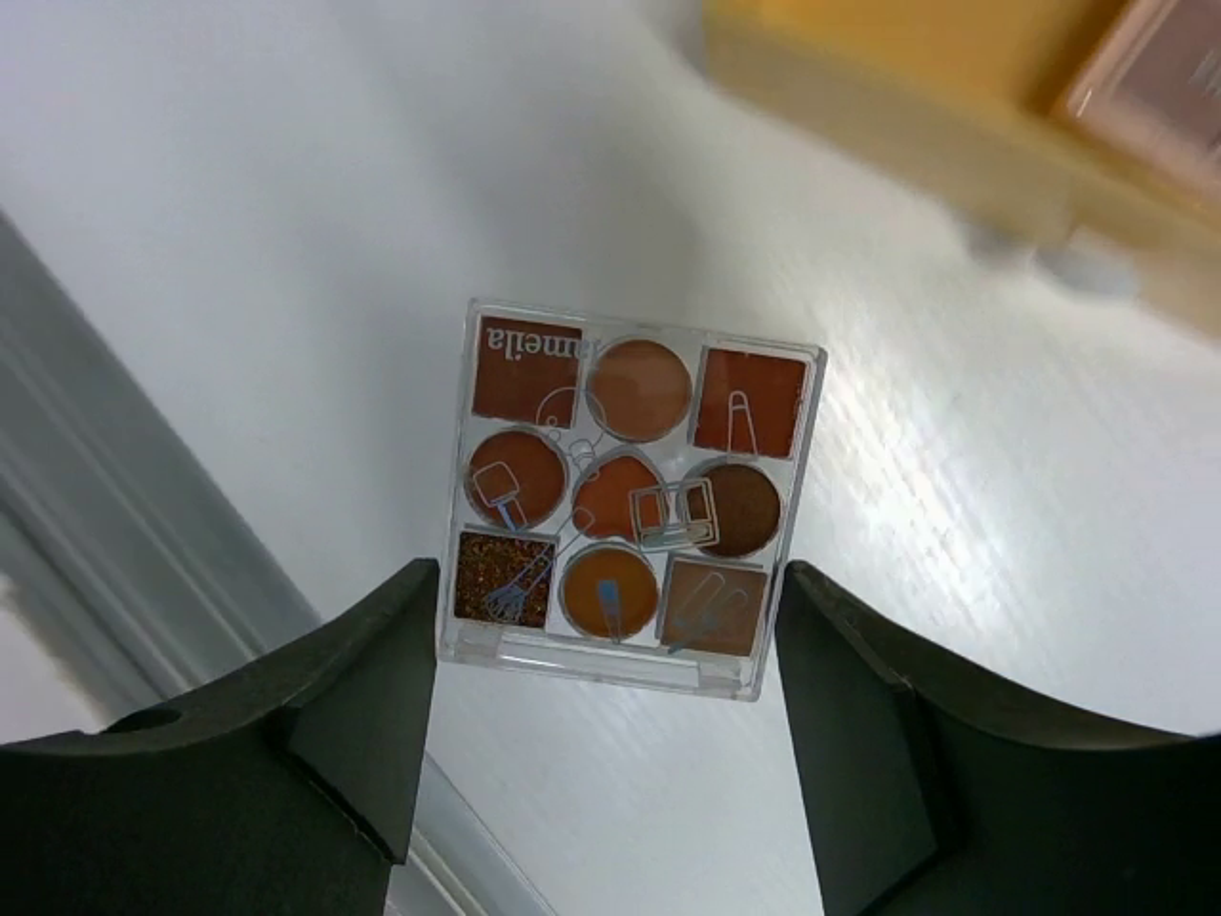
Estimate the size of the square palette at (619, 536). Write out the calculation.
Real size ~ 6.5 cm
Opposite edges: (599, 679), (649, 324)
Apparent size = sqrt((649 - 599)**2 + (679 - 324)**2) = 359 px
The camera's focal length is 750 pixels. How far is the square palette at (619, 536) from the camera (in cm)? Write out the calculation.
Distance = focal length * real size / apparent size = 750 * 6.5 / 359 = 13.6 cm
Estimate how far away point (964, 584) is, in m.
0.210
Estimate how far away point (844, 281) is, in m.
0.194
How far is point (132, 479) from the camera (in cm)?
22.7
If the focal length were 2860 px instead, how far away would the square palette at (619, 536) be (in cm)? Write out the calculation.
Distance = focal length * real size / apparent size = 2860 * 6.5 / 359 = 51.8 cm
